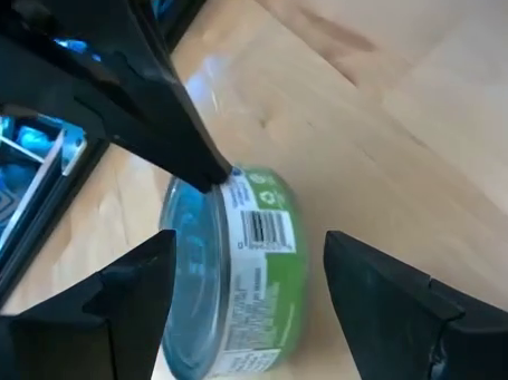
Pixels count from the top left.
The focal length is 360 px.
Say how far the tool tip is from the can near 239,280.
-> 1.1 centimetres.
